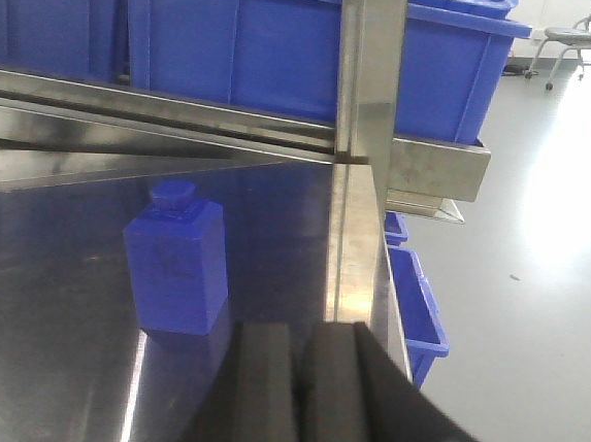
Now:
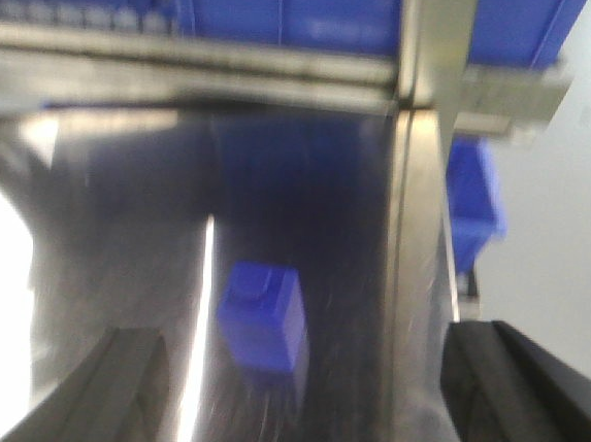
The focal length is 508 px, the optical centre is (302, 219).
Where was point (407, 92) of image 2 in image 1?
[345, 147]
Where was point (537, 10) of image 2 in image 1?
[454, 92]
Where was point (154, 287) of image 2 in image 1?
[58, 265]
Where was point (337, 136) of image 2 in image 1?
[277, 176]
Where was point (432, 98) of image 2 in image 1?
[367, 155]
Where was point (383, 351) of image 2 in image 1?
[315, 317]
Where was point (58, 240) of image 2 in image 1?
out of view
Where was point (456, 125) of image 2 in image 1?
[391, 199]
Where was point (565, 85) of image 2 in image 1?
[488, 156]
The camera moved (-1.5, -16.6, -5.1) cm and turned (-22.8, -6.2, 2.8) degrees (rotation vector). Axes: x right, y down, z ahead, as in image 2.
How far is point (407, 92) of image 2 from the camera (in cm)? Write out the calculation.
Same point in image 1: (345, 147)
Lens distortion: small
With the camera's turn undone = (345, 147) rotated by (22.8, 6.2, -2.8) degrees = (403, -92)
Disparity in y = -92 - 92 = -184 px
Pixels from centre = -92 - 219 = -311 px
Depth = (focal length · move down - pixels from centre · move ahead) / disparity = (508 · (-16.6) - (-311) · (-5.1)) / (-184) = (-8432.8 - 1586.1) / (-184) = -10018.9 / (-184) = 54.5 cm
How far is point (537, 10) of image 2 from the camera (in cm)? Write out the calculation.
Same point in image 1: (454, 92)
Lens distortion: small
With the camera's turn undone = (454, 92) rotated by (22.8, 6.2, -2.8) degrees = (545, -186)
Disparity in y = -186 - 10 = -196 px
Pixels from centre = -186 - 219 = -405 px
Depth = (focal length · move down - pixels from centre · move ahead) / disparity = (508 · (-16.6) - (-405) · (-5.1)) / (-196) = (-8432.8 - 2065.5) / (-196) = -10498.3 / (-196) = 53.6 cm
